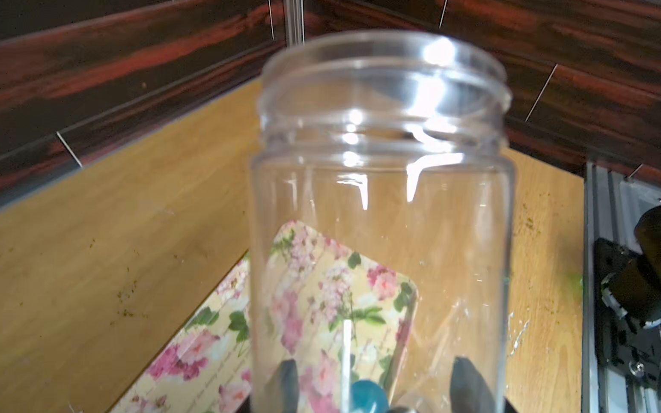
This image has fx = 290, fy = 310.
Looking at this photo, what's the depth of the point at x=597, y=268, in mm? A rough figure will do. 358 mm
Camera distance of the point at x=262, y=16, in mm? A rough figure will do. 654 mm
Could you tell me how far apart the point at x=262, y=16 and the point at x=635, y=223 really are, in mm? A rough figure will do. 807 mm
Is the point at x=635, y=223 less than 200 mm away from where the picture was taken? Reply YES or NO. NO
